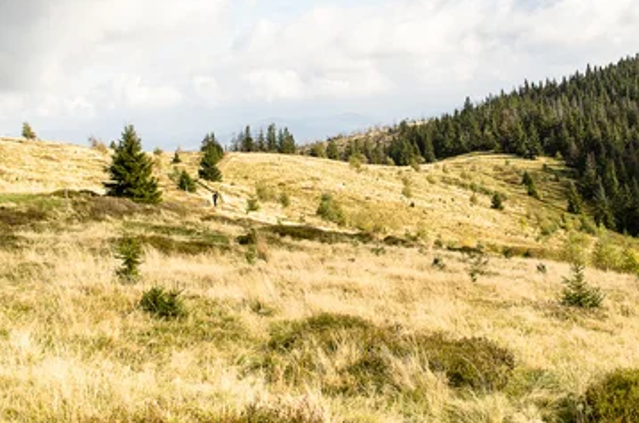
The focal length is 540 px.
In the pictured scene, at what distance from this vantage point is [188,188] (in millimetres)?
58421

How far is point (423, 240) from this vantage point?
2269 inches

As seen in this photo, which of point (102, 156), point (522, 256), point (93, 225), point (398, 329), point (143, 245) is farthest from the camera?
point (102, 156)

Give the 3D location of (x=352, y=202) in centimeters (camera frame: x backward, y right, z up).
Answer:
(-6984, 451, 119)

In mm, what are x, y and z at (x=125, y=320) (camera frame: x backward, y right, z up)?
(-10381, -3353, -1895)

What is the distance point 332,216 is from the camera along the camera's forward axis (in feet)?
200

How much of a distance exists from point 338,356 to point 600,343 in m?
6.04

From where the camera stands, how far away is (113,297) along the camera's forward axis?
39.3 ft

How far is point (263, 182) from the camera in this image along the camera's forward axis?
75.4 meters

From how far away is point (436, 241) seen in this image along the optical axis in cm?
5543

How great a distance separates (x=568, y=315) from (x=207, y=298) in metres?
9.50

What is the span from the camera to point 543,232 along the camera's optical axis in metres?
76.0

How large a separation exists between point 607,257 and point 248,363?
53.0 metres

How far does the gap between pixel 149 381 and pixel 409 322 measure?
623cm

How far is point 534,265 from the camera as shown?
107 feet

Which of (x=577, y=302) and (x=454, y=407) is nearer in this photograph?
(x=454, y=407)

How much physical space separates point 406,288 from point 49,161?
5711 centimetres

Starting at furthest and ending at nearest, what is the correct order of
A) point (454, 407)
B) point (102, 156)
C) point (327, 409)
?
point (102, 156) → point (454, 407) → point (327, 409)

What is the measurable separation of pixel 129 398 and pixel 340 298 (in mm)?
8468

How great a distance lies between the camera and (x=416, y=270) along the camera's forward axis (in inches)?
911

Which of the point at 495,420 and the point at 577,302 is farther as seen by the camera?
the point at 577,302

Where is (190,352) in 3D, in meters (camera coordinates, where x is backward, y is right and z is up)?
(-8.61, -1.86, -2.07)
